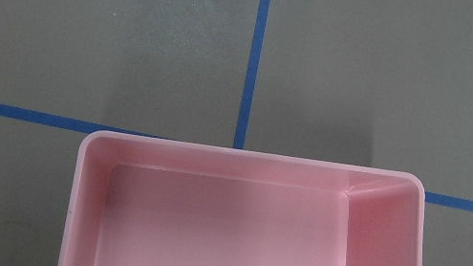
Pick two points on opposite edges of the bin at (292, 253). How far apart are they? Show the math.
Actual size ≈ 24.7 cm
Opposite edges: (62, 246), (422, 257)
Size in the image = √((422 - 62)² + (257 - 246)²) = 360 px
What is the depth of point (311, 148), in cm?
42.0
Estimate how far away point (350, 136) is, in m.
0.429
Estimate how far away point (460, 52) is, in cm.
46.4
